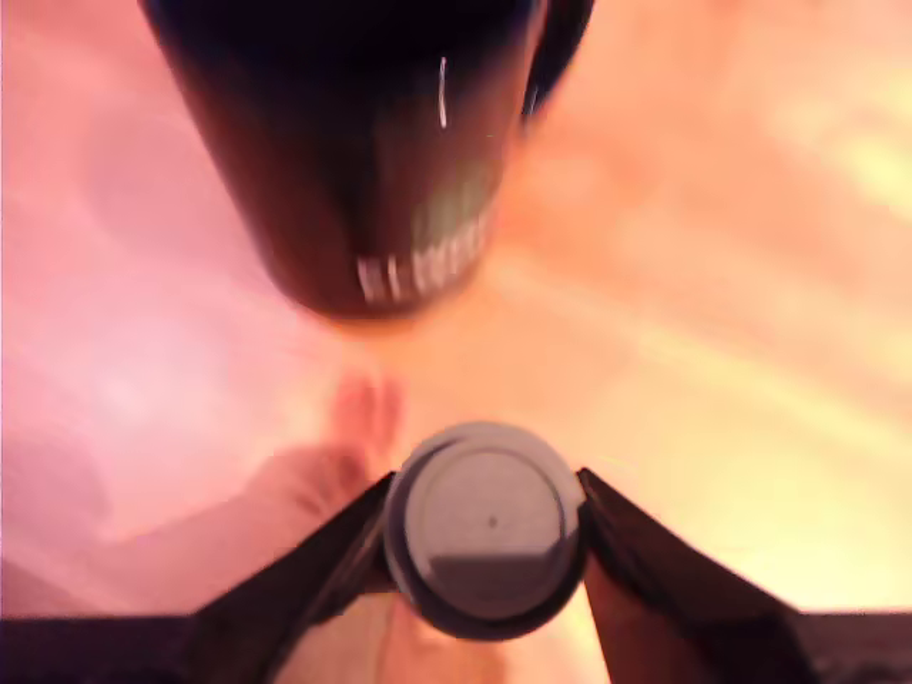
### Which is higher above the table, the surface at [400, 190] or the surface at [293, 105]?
The surface at [293, 105]

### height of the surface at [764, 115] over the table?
0.0 cm

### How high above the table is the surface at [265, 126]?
8.8 cm

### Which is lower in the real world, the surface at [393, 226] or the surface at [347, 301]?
The surface at [347, 301]

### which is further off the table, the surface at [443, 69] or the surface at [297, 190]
The surface at [443, 69]

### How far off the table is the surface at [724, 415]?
0.0 cm

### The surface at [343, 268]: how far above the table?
3.5 cm

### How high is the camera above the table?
19.0 cm

